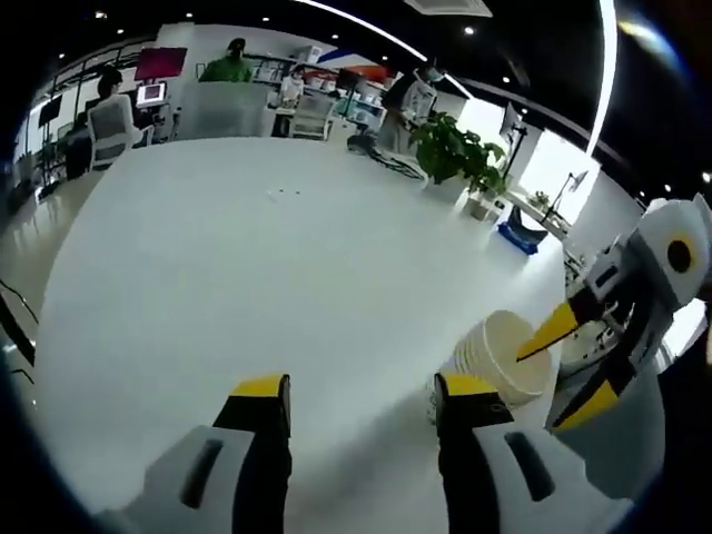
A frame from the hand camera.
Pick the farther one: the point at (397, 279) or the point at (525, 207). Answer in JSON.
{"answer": "point at (525, 207)"}

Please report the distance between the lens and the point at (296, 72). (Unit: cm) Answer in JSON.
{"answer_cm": 284}

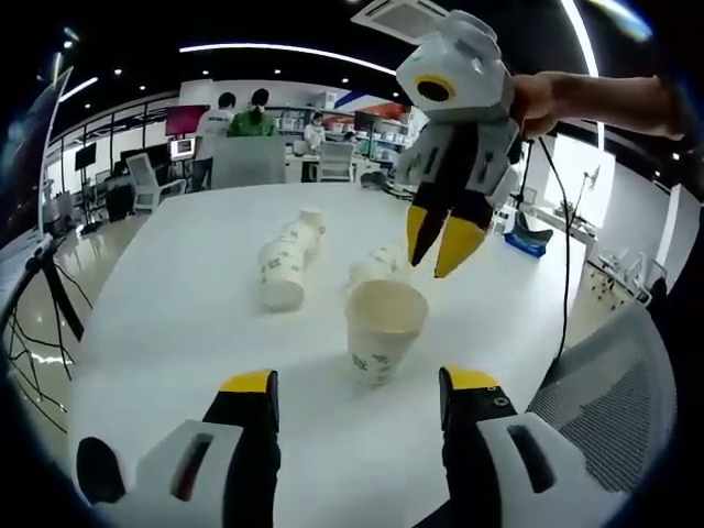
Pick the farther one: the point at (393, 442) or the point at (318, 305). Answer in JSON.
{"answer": "point at (318, 305)"}

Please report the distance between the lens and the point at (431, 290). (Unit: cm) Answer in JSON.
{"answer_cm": 39}

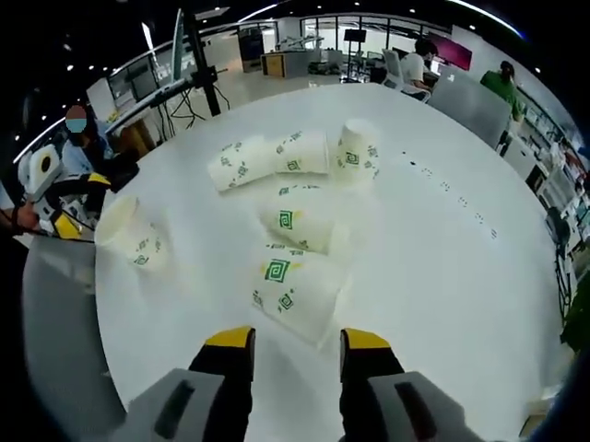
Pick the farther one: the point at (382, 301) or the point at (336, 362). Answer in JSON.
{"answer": "point at (382, 301)"}

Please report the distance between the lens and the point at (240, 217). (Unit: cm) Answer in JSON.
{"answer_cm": 24}

